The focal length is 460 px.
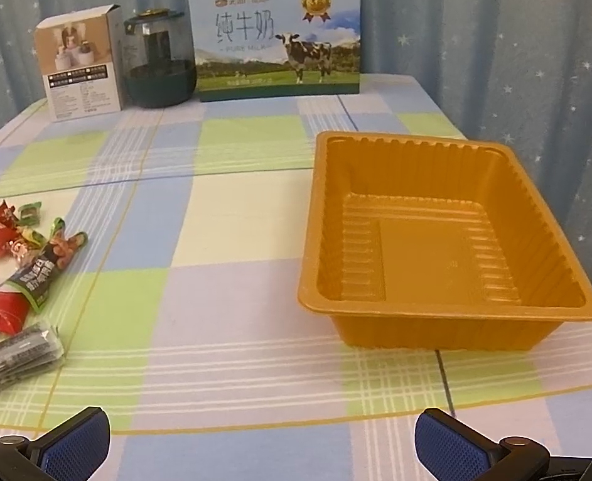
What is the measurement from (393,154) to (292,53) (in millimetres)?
351

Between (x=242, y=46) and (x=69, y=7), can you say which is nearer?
(x=242, y=46)

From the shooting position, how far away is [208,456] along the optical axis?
10.83 inches

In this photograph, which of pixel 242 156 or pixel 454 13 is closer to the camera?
pixel 242 156

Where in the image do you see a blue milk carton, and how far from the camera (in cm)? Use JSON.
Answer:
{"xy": [277, 39], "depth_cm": 73.6}

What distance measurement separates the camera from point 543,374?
31.9 centimetres

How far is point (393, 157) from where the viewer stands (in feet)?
1.653

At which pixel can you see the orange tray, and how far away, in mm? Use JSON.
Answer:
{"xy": [446, 308], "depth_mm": 290}

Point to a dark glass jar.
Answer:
[161,59]

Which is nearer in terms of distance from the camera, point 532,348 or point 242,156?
point 532,348

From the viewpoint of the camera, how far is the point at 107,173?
58.8 cm

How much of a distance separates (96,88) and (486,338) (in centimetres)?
73.0

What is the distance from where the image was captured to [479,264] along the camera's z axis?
428 mm

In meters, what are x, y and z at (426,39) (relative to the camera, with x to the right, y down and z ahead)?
(0.275, -0.424, 0.902)

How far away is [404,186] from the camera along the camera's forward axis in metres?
0.514

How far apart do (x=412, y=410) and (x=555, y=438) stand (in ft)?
0.359

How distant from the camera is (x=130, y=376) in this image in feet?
1.074

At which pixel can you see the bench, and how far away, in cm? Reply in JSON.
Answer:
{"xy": [238, 367], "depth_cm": 33.6}

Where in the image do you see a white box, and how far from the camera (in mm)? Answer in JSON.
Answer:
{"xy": [81, 61], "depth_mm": 717}

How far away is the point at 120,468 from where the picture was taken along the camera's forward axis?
265 mm

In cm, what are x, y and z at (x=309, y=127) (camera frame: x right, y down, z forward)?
(2.0, -16.5, 67.8)

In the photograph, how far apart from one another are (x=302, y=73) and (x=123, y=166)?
0.347m
